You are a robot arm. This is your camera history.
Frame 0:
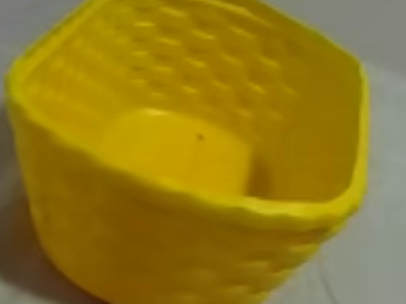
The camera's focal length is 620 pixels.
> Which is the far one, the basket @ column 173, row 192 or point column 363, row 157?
point column 363, row 157
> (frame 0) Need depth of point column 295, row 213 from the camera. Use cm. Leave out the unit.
26.1
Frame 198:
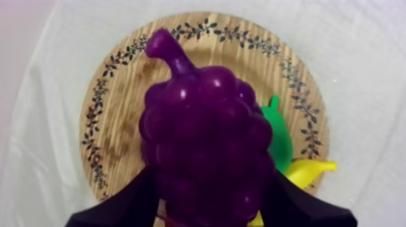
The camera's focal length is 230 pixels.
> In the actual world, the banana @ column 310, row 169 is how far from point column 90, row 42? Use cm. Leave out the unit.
35.6
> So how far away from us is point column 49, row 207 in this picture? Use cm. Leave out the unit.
34.2
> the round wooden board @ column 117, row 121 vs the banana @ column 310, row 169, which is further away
round wooden board
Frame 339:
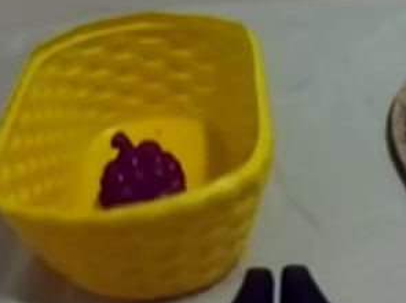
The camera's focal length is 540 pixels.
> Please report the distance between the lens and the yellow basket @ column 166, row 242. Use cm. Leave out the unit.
30.0
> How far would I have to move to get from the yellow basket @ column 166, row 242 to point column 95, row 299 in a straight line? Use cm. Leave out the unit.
9.9
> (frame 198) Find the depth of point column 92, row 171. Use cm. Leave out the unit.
30.6
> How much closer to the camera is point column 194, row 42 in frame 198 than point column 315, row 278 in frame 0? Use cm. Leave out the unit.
11.5
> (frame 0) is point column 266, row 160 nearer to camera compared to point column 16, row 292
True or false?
false
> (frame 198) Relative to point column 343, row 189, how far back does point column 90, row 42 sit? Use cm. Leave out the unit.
6.7
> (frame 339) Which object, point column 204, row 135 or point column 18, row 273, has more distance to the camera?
point column 204, row 135
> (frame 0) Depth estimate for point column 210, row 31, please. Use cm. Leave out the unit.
46.1
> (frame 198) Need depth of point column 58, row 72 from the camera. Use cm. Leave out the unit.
33.6
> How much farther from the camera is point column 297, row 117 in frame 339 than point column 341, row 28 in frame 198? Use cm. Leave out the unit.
24.7
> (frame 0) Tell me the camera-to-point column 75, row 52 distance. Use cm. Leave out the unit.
37.7
